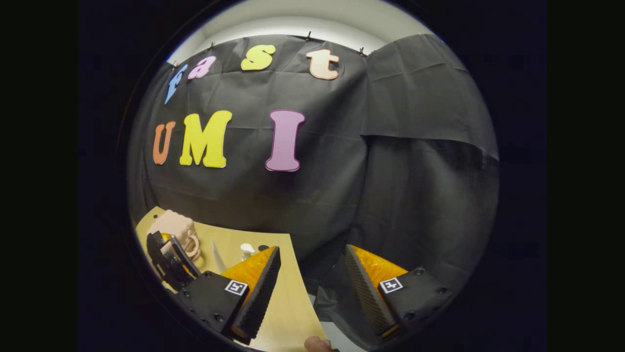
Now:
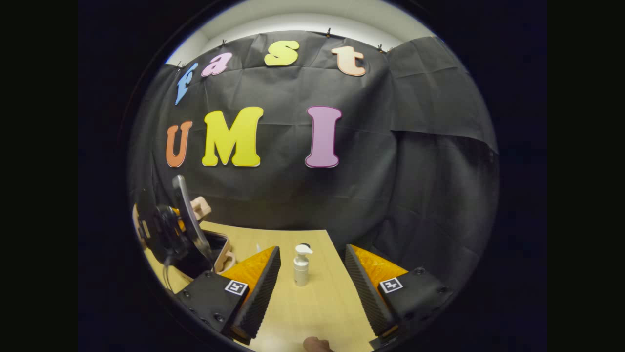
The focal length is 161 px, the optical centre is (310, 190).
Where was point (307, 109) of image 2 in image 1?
[270, 113]
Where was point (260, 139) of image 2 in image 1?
[227, 142]
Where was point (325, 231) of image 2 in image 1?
[288, 236]
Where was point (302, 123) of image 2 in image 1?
[266, 127]
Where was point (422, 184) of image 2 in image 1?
[390, 190]
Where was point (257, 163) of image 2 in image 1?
[223, 165]
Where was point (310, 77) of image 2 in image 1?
[280, 81]
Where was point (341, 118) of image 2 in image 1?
[304, 122]
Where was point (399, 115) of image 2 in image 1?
[371, 119]
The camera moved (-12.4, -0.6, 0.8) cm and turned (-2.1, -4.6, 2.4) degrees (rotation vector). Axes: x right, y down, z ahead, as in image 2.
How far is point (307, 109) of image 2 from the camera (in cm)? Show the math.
In image 1: (270, 113)
Lens distortion: too large to triangulate
Depth ≈ 66.2 cm
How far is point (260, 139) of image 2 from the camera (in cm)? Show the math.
In image 1: (227, 142)
Lens distortion: too large to triangulate
Depth ≈ 67.3 cm
